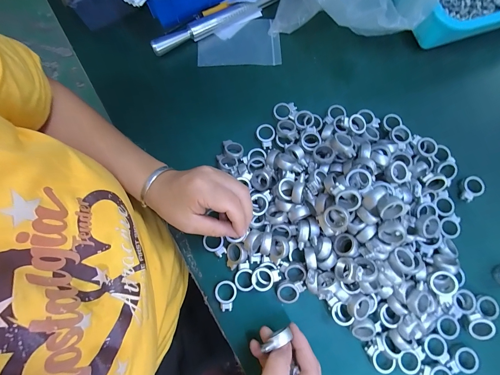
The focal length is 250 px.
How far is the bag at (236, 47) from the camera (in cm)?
37.5
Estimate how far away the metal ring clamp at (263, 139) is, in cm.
34.1
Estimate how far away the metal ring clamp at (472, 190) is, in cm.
32.6
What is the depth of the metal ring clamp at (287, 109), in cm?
34.6
